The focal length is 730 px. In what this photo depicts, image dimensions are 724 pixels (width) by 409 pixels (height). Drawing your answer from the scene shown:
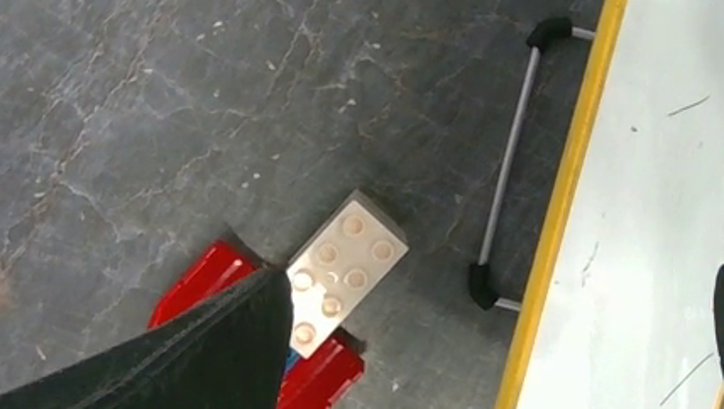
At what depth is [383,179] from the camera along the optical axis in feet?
1.271

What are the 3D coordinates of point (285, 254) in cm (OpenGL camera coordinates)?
(-3.7, -2.5, -39.2)

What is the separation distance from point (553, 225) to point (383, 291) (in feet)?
0.593

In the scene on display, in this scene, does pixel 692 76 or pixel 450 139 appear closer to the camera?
pixel 692 76

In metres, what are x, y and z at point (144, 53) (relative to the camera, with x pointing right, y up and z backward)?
(-0.104, 0.075, -0.384)

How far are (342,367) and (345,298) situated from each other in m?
0.073

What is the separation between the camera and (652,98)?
242 mm

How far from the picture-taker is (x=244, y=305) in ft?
0.423

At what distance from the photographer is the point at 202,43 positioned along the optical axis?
0.383 meters

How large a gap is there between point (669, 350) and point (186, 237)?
242 millimetres

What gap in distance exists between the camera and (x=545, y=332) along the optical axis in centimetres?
23.4

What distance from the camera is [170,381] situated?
0.104 m

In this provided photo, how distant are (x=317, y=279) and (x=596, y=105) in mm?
145

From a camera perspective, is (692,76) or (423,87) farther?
(423,87)

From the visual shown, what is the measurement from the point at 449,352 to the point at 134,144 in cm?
19.1

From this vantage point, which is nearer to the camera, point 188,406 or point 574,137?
point 188,406

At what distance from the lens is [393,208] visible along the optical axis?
38.9cm

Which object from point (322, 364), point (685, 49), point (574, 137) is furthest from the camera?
point (322, 364)

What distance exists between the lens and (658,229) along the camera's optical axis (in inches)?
10.62

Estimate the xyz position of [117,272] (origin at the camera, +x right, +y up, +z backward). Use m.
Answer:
(-0.118, -0.034, -0.395)

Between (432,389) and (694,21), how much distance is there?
23.8 centimetres

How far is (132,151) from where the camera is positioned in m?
0.389

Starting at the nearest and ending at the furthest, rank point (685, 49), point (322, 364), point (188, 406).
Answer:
point (188, 406) < point (685, 49) < point (322, 364)
